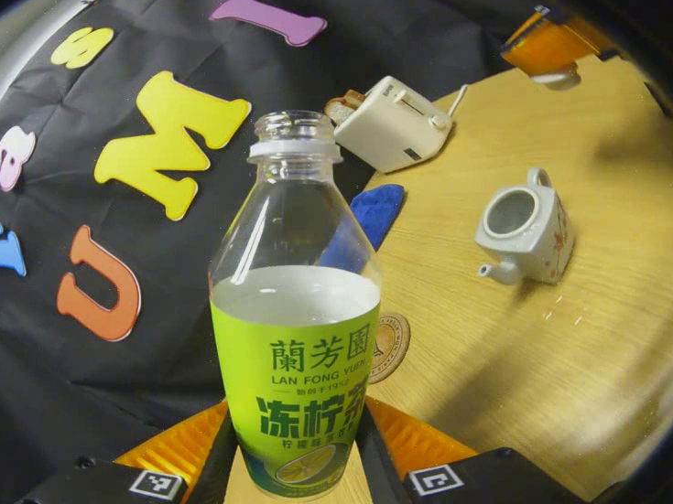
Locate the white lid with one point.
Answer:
(558, 80)

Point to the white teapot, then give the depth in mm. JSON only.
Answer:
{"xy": [524, 231], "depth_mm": 153}

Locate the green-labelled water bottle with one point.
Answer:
[295, 314]

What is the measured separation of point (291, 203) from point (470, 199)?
0.32m

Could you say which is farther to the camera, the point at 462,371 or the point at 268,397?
the point at 462,371

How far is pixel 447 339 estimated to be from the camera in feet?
0.79

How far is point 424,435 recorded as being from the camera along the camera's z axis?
0.298ft

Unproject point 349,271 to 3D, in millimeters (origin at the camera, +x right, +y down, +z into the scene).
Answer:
(4, 7, 88)

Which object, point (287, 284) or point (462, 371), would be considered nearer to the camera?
point (287, 284)

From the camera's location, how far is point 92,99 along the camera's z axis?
0.45 metres

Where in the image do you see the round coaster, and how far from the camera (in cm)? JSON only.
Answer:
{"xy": [391, 343], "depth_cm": 29.4}

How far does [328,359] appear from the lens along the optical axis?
0.272 ft

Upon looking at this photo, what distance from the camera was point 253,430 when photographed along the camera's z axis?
0.09 meters

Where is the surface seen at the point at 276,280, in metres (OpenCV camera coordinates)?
(-0.017, 0.009, 0.082)

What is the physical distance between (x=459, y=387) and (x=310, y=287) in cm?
18.8

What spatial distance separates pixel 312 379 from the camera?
8.2 centimetres

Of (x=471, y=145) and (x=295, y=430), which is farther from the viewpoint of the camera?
(x=471, y=145)

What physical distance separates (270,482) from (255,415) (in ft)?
0.18

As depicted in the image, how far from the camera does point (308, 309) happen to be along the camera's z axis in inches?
3.18

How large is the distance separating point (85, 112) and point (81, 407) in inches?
37.10

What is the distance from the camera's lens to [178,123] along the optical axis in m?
0.53
